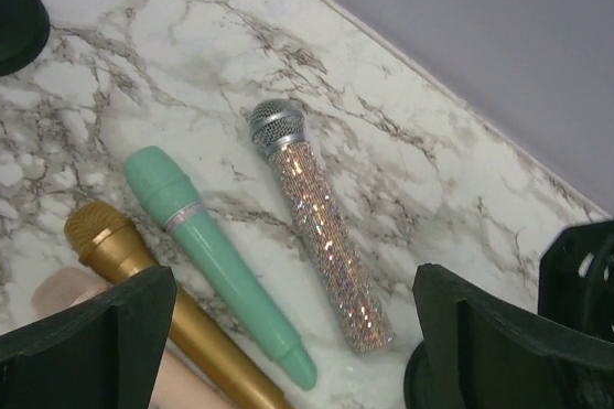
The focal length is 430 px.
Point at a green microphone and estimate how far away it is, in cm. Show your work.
Pixel: (165, 191)
Edge pixels: (133, 154), (316, 372)
Apparent size = sqrt((316 - 133)^2 + (372 - 154)^2) = 285 px
Actual size: about 22.9 cm
Distance from the camera = focal length * actual size / apparent size = 430 * 22.9 / 285 = 34.6 cm
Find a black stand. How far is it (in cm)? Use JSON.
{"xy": [1, 17], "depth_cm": 38.1}
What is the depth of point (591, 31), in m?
0.352
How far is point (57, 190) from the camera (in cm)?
36.4
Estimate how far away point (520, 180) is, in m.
0.464
